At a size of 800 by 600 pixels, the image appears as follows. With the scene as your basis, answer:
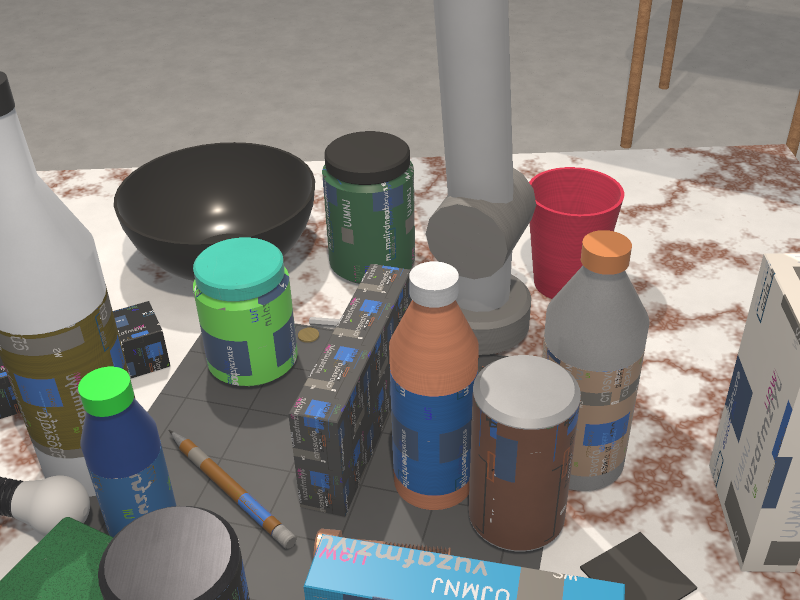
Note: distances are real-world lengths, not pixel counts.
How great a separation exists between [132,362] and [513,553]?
347mm

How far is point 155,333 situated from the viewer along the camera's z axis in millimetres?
760

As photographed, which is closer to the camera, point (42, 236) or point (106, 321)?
point (42, 236)

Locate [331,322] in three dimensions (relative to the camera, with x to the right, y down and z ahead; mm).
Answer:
(-60, 20, 818)

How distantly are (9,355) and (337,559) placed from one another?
24.6 centimetres

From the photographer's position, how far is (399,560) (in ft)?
1.853

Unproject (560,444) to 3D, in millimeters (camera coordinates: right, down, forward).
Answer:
(97, 88, 568)

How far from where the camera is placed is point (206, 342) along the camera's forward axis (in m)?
0.745

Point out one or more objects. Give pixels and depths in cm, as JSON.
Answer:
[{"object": "box", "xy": [348, 394], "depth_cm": 61.6}, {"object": "coin", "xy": [308, 335], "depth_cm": 80.9}]

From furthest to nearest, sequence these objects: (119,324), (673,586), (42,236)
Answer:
(119,324) > (673,586) > (42,236)

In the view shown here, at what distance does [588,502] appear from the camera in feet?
2.165

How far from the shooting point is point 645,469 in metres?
0.684

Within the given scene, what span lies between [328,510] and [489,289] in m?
0.227

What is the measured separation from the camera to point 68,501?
623mm

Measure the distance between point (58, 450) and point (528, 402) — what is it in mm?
324

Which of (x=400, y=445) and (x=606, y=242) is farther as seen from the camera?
(x=400, y=445)

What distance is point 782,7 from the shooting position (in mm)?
3092

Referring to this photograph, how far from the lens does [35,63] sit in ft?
9.343
